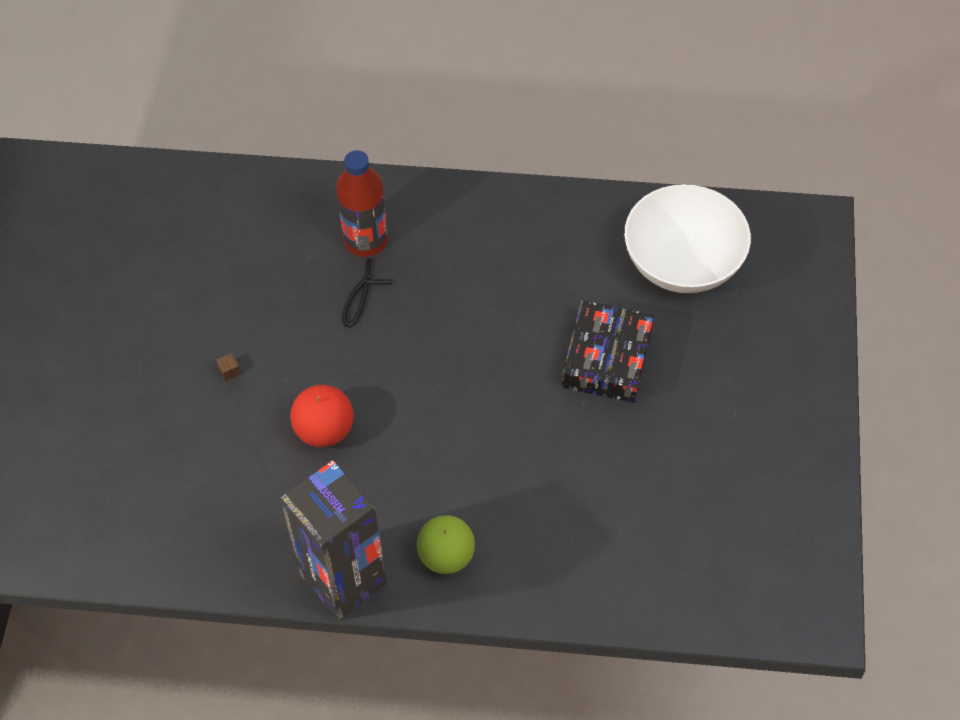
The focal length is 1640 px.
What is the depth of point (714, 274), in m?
2.124
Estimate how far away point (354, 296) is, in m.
2.121
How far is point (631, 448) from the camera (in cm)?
200.2
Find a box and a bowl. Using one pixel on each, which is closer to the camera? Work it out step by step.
Box: pixel (335, 539), depth ≈ 172.9 cm
Bowl: pixel (687, 238), depth ≈ 215.9 cm
Depths: 172.9 < 215.9
Answer: box
